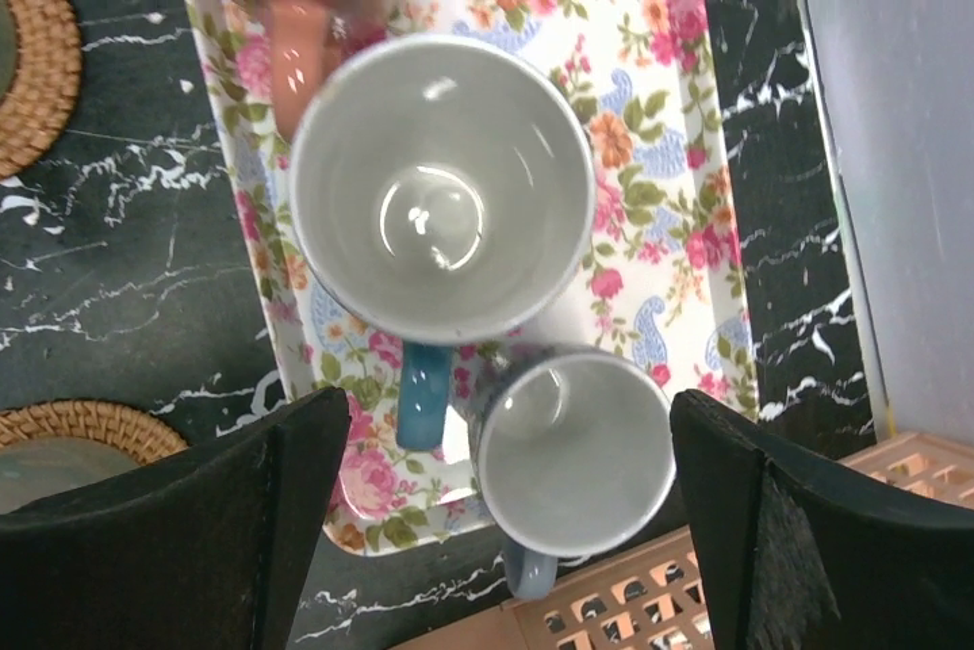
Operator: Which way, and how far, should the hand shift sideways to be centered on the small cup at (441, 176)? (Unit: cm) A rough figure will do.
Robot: left 3 cm
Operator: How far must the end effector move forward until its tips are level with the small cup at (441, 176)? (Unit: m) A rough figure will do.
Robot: about 0.13 m
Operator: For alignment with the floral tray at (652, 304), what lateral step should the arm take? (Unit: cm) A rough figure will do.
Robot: right 7 cm
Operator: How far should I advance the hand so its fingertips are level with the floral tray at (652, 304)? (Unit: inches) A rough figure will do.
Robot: about 4 in
